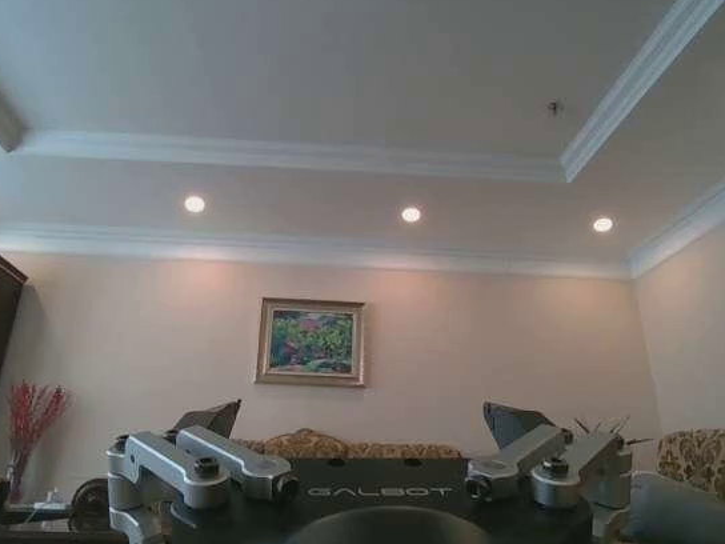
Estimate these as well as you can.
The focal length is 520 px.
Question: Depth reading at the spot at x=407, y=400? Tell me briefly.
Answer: The depth of the spot at x=407, y=400 is 354 centimeters.

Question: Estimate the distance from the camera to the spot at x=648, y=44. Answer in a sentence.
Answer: The spot at x=648, y=44 appears at a camera distance of 242 centimeters.

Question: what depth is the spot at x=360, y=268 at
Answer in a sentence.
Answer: The distance from the camera to the spot at x=360, y=268 is 389 centimeters.

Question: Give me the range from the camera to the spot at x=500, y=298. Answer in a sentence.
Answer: The z-distance from the camera to the spot at x=500, y=298 is 392 centimeters.

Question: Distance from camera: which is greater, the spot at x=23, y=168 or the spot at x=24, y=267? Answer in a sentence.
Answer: From the camera's viewpoint, the farther of the spot at x=23, y=168 and the spot at x=24, y=267 is the spot at x=24, y=267.

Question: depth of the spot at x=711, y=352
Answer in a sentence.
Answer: From the viewpoint of this photo, the spot at x=711, y=352 is 329 centimeters away.

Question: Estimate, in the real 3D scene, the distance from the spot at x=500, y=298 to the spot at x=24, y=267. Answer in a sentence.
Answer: The straight-line distance between the spot at x=500, y=298 and the spot at x=24, y=267 is 347 centimeters.

